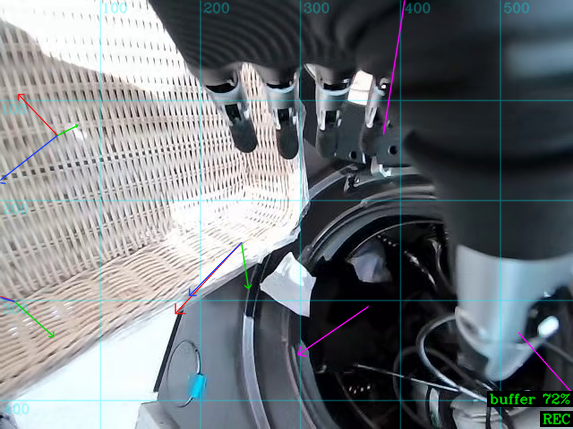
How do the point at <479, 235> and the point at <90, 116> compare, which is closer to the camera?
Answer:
The point at <479, 235>.
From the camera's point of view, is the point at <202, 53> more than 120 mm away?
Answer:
No.
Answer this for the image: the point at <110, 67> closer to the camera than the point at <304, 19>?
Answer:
No.
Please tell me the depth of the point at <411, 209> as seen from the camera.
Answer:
376 mm.
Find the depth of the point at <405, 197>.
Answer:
375 mm.
